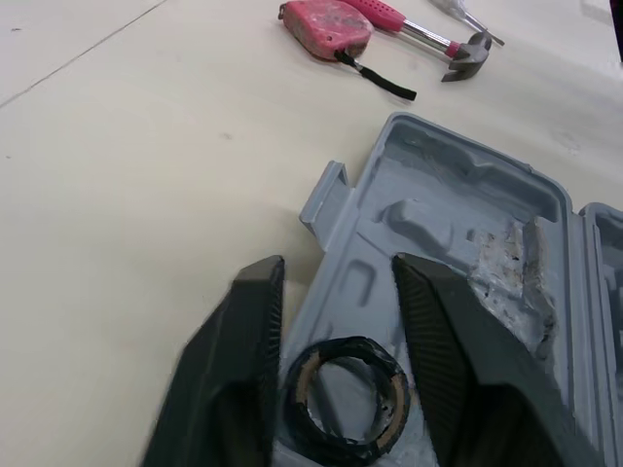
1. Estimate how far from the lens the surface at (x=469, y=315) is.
~6.7 centimetres
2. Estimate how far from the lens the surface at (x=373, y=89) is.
~27.8 centimetres
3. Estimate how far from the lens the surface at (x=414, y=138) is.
~23.1 centimetres
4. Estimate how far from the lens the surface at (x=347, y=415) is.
~14.5 centimetres
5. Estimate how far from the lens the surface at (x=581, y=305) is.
~18.7 centimetres
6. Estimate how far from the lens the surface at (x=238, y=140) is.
~22.4 centimetres
